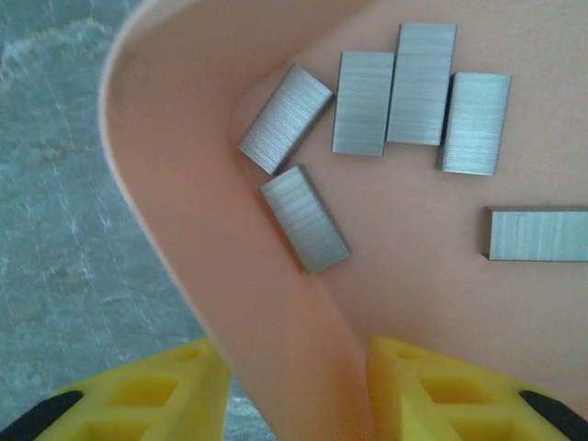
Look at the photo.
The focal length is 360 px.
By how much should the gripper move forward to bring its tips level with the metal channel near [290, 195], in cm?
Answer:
2.0 centimeters
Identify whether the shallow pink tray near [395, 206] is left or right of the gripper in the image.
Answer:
Right
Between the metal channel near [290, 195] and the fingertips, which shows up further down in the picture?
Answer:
The fingertips
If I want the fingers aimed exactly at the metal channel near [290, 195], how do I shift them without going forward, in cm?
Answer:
Left 0.2 centimeters, up 3.6 centimeters
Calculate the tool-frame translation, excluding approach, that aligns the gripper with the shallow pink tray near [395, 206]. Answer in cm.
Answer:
Right 2.6 centimeters, up 3.3 centimeters
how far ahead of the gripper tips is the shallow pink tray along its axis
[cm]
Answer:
1.9 centimeters
